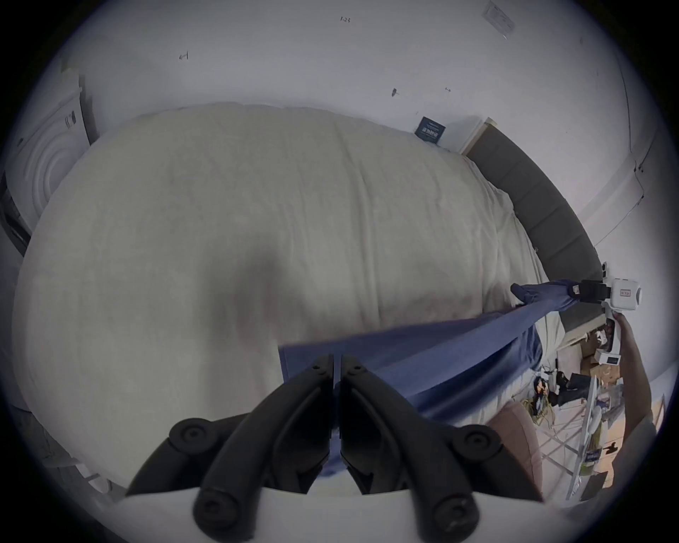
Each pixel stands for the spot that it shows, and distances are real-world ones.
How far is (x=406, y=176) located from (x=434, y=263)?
295mm

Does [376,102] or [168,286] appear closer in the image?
[168,286]

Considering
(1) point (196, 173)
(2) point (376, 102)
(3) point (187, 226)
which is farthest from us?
(2) point (376, 102)

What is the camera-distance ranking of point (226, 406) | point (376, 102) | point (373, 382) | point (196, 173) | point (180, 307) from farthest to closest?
point (376, 102), point (196, 173), point (180, 307), point (226, 406), point (373, 382)

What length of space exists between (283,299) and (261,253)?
77 mm

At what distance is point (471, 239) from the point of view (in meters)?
0.47

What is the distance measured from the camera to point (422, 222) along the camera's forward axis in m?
0.43

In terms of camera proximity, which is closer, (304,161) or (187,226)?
(187,226)

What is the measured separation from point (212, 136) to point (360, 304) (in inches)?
22.35

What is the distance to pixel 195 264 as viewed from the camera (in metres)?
0.24

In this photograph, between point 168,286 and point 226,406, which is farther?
point 168,286

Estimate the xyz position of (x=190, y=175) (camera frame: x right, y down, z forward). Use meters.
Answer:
(-0.307, -0.200, 0.306)

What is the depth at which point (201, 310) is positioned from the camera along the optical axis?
214 mm

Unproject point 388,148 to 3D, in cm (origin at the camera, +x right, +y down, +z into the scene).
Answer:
(16.7, -43.0, 60.0)

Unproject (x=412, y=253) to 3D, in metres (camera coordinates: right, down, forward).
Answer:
(0.140, -0.037, 0.371)

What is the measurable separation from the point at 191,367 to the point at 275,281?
0.527ft

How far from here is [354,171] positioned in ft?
1.47

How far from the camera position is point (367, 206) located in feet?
1.29

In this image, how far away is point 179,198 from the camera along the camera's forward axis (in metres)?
0.27

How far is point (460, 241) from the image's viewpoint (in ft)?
1.47

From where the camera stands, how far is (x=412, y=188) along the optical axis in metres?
0.49

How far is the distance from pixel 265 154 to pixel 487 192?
886 mm

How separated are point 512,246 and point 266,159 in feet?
2.73
